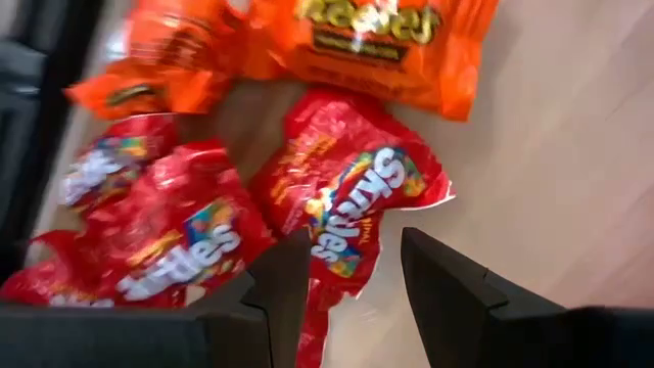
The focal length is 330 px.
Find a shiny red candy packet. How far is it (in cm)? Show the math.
Position in the image: (139, 139)
Endpoints: (69, 206), (166, 113)
Size in the image = √((166 - 69)² + (206 - 113)²) = 134 px
True size ≈ 5.2 cm
Depth = focal length × true size / size in the image = 330 × 5.2 / 134 = 12.8 cm
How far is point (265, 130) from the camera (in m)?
0.141
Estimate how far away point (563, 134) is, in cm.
12.8
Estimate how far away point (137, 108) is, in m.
0.123
